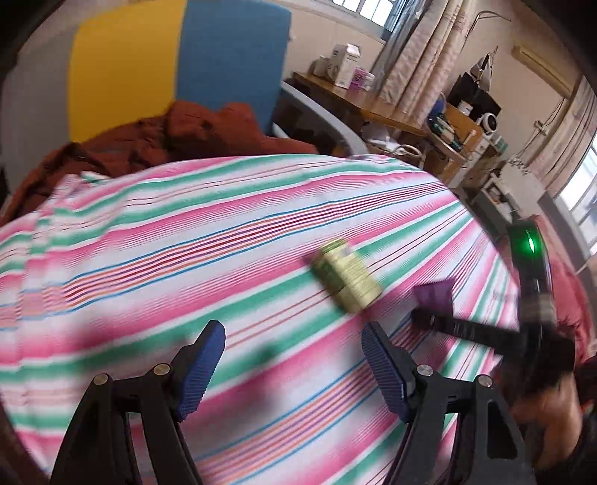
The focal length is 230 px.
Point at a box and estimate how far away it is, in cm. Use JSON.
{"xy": [346, 280], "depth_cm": 20.1}
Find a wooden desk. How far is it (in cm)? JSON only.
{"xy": [355, 100], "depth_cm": 69.0}
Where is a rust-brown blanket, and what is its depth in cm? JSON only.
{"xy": [168, 137], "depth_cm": 40.2}
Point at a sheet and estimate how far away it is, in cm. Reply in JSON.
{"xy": [149, 243], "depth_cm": 19.2}
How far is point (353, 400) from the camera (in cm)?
16.4
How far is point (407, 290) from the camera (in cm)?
25.1
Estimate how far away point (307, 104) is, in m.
0.584
